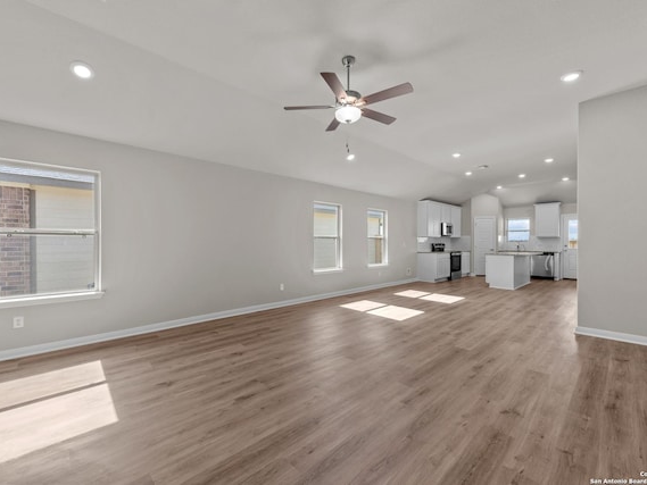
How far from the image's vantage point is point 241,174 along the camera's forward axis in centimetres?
516

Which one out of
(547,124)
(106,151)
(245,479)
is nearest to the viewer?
(245,479)

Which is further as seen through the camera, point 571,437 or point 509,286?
point 509,286

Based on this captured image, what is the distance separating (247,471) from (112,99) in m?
3.80

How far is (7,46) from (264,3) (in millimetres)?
2281

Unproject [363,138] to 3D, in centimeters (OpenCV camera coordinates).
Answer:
(70, -184, 515)

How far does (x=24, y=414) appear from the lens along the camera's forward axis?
2.20 meters

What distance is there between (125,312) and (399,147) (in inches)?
207

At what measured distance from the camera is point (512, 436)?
1868mm

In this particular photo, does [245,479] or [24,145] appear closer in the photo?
[245,479]

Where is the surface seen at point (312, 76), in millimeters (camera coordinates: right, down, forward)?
(-123, -1817, 3202)

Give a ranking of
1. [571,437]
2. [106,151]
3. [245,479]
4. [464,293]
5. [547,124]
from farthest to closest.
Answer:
[464,293] > [547,124] > [106,151] > [571,437] > [245,479]

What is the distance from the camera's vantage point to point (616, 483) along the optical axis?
1508 mm

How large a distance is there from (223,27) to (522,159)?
21.9 ft

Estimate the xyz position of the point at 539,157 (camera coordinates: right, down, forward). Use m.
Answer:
(4.72, -1.86, 6.37)

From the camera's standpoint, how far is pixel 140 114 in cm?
352

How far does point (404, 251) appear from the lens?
8.85m

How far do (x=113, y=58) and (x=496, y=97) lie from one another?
430 cm

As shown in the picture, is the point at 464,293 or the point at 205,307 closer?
the point at 205,307

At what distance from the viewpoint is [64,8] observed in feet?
7.54

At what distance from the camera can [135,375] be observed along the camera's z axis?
2807mm

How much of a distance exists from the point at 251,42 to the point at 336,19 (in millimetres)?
807

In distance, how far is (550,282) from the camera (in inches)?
358
